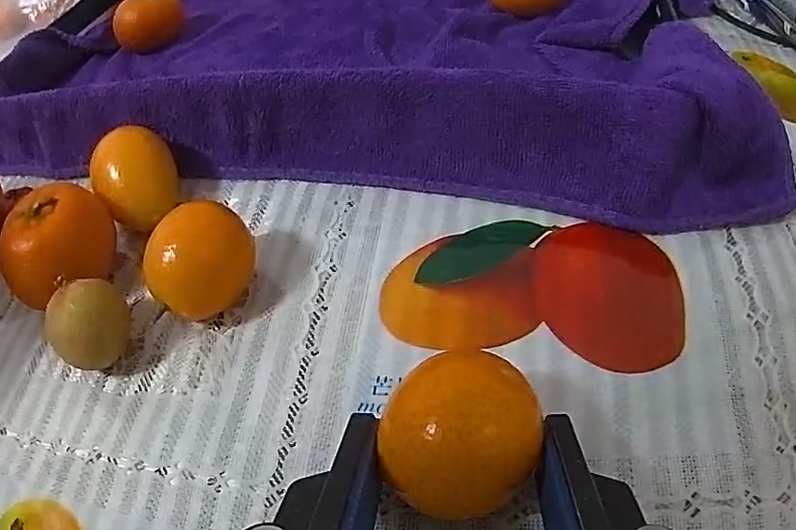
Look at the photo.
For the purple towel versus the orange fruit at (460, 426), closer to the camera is the orange fruit.
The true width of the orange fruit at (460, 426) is 0.030 m.
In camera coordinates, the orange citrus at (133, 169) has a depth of 0.164 m.
